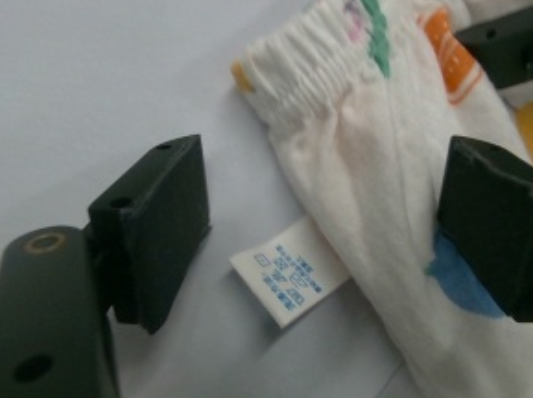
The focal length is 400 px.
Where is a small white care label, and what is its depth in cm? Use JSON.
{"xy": [290, 282], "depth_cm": 10.6}
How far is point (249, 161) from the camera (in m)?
0.113
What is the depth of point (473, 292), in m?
0.088
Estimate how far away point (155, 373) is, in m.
0.092
